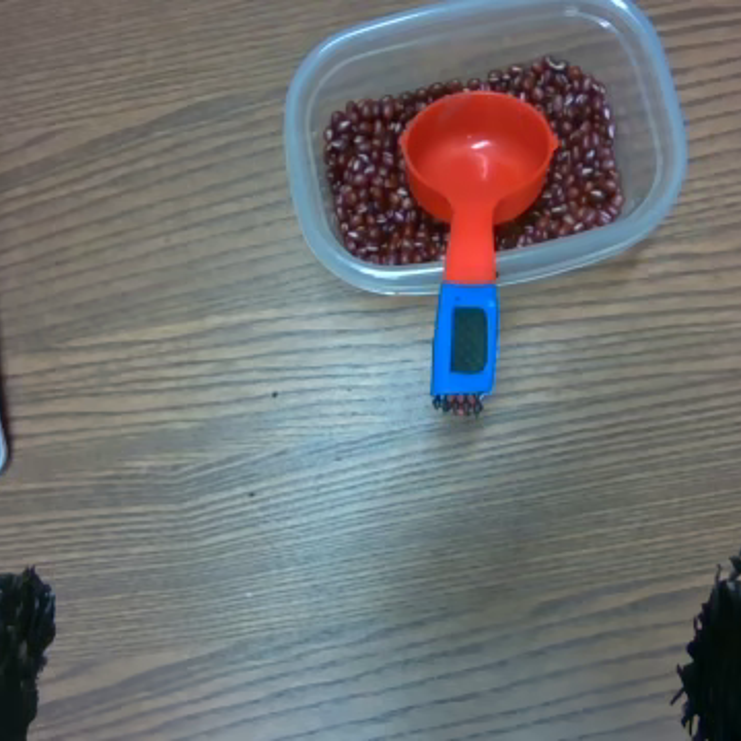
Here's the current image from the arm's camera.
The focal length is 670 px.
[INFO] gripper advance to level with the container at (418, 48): 25.2 centimetres.
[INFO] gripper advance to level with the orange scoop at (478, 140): 26.1 centimetres.
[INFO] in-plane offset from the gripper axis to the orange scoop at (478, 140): 4.5 centimetres right; 3.7 centimetres up.
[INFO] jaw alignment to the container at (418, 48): 1.6 centimetres right; 7.7 centimetres up.
